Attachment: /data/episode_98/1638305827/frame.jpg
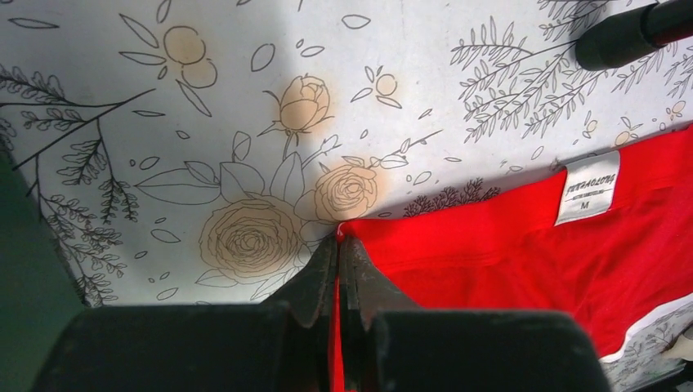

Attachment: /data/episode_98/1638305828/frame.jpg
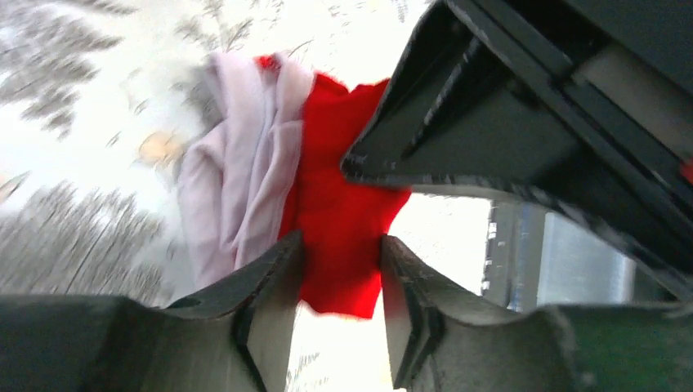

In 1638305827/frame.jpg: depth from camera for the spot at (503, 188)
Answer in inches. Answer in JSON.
{"result_in": 6.6}
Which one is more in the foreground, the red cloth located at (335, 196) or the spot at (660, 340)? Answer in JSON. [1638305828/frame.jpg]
{"result": "spot at (660, 340)"}
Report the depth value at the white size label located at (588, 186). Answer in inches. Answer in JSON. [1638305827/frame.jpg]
{"result_in": 6.9}
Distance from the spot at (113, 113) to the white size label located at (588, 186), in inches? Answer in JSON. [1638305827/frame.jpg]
{"result_in": 8.1}
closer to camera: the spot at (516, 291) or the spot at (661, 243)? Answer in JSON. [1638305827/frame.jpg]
{"result": "spot at (516, 291)"}
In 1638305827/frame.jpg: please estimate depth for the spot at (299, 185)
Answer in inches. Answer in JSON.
{"result_in": 5.2}
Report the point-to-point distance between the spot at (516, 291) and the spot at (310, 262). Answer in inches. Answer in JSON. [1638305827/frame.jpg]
{"result_in": 5.7}
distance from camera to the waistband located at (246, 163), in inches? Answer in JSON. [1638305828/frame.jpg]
{"result_in": 6.0}
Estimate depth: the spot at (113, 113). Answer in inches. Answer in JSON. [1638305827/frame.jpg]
{"result_in": 3.9}
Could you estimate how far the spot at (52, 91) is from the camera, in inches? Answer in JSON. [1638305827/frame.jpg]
{"result_in": 3.7}
